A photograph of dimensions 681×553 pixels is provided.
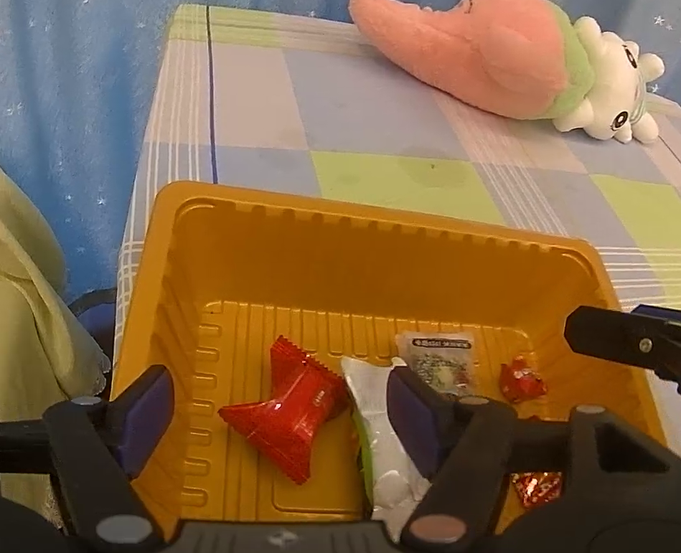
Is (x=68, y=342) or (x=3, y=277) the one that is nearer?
(x=3, y=277)

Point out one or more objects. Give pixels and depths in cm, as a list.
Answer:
- deep orange plastic tray (368, 237): 29.6 cm
- table (404, 144): 45.3 cm
- printed label (440, 363): 29.3 cm
- small red wrapped candy (522, 381): 30.4 cm

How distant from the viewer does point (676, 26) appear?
689 millimetres

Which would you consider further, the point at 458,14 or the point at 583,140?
the point at 583,140

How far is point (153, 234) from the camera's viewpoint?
246mm

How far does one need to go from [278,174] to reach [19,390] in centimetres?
48.5

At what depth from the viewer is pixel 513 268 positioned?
0.321m

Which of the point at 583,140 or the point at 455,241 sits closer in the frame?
the point at 455,241

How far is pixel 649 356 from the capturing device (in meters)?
0.190

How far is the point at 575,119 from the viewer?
518mm

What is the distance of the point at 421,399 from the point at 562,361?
0.239 metres

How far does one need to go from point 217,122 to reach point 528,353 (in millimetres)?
293

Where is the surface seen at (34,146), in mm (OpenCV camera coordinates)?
(-456, -192, 690)

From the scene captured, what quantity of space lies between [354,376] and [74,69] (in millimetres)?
614

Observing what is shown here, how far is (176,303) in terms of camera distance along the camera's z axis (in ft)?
0.821

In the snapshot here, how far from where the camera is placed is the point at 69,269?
0.855 metres

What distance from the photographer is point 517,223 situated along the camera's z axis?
0.424m

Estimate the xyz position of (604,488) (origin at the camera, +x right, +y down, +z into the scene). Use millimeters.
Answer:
(39, 31, 67)
